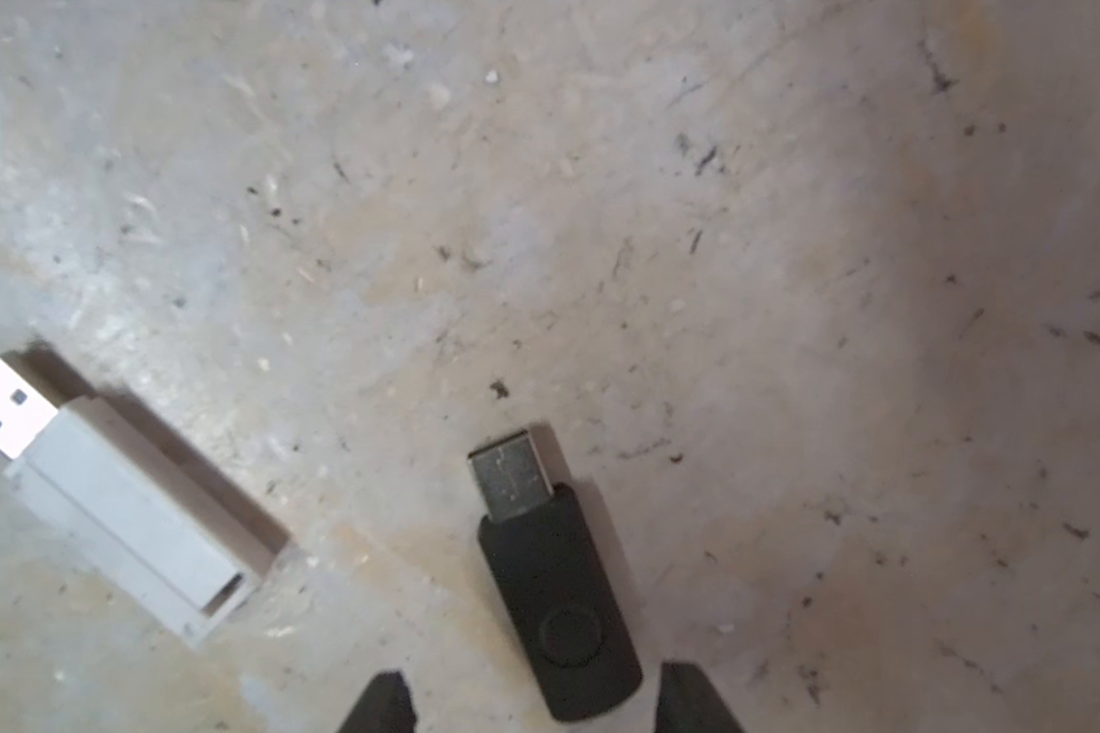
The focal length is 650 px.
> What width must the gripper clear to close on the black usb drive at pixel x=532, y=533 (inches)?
Approximately 0.7in
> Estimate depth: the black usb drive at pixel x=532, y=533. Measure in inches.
Approximately 4.5in
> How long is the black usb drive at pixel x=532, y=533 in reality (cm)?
Approximately 5.1cm
